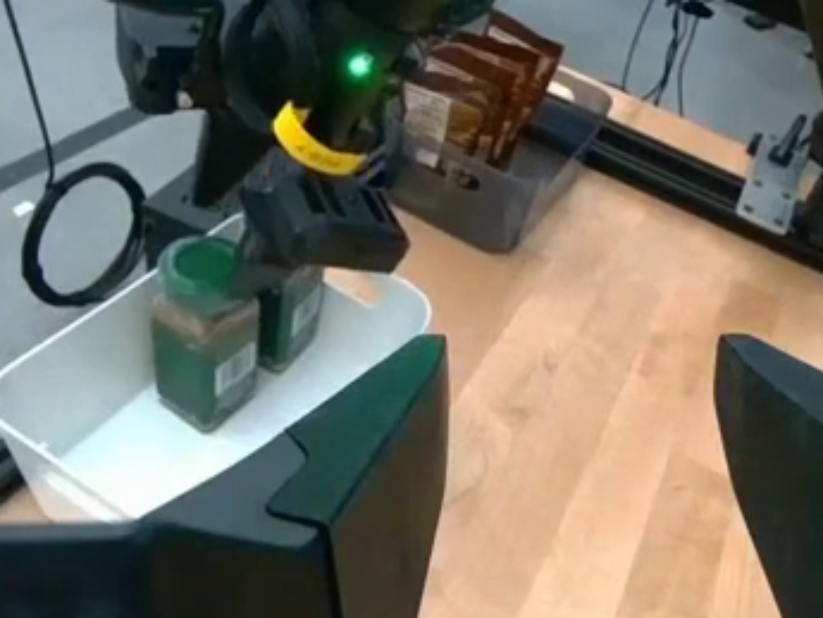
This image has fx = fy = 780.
closer to TCP (the green-lidded jar located at 201,318/the white tray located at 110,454):
the green-lidded jar
